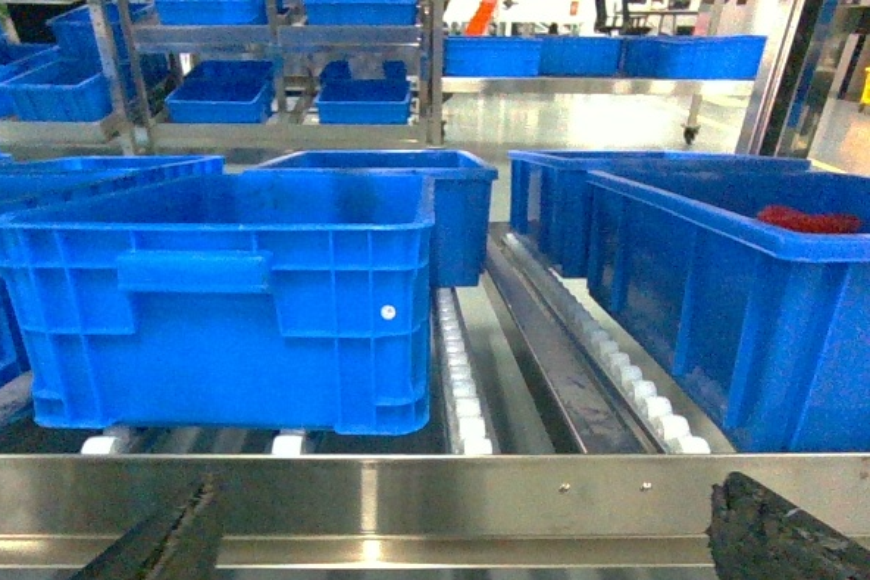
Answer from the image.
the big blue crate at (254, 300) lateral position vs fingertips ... 121 mm left
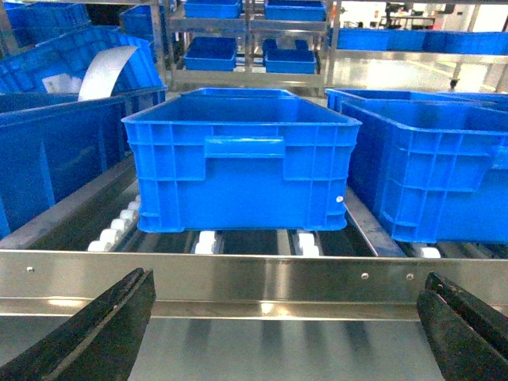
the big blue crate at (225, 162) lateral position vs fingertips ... 54 mm left
